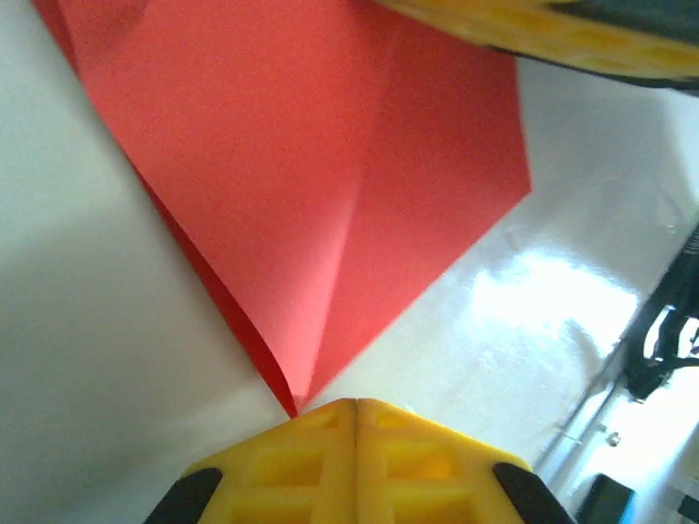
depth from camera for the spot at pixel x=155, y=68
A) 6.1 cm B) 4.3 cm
A
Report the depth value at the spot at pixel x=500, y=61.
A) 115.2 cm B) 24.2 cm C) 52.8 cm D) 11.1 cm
D
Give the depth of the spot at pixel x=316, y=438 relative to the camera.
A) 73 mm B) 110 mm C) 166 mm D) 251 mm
A
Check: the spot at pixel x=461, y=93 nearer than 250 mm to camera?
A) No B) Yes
B
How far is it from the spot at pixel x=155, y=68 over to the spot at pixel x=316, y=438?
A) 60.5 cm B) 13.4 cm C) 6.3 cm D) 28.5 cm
C
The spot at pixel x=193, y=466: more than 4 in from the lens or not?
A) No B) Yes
A
